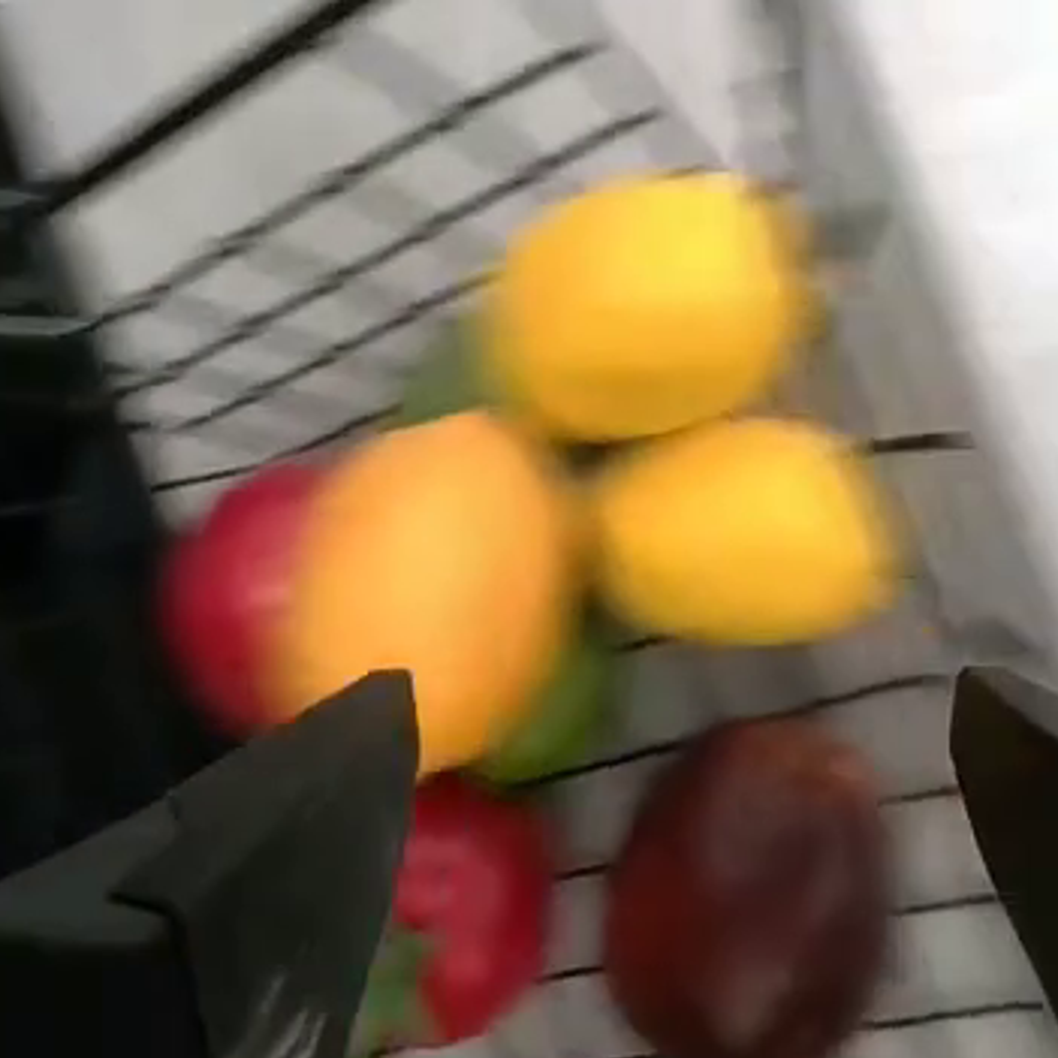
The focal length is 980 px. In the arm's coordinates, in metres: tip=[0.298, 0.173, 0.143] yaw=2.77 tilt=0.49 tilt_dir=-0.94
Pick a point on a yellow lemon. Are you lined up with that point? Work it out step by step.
Yellow lemon: pixel (649, 287)
Going straight down, the gripper lands at: (849, 593)
Error right in the image ≈ -0.032 m
Error up in the image ≈ 0.058 m
Image right, in the arm's axes = (cos(yaw), sin(yaw)) = (cos(2.77), sin(2.77)) = (-0.932, 0.363)
Image up, in the arm's axes = (-sin(yaw), cos(yaw)) = (-0.363, -0.932)
Move = error right × image right + error up × image up = -0.032 × (-0.932, 0.363) + 0.058 × (-0.363, -0.932) = (0.009, -0.066) m
Goal = tip + move = (0.298, 0.173) + (0.009, -0.066) = (0.307, 0.107) m
Distance to move = √(0.009² + (-0.066)²) = 0.067 m
Lined up (within 0.02 m)? 0.067 ≥ 0.02, so no
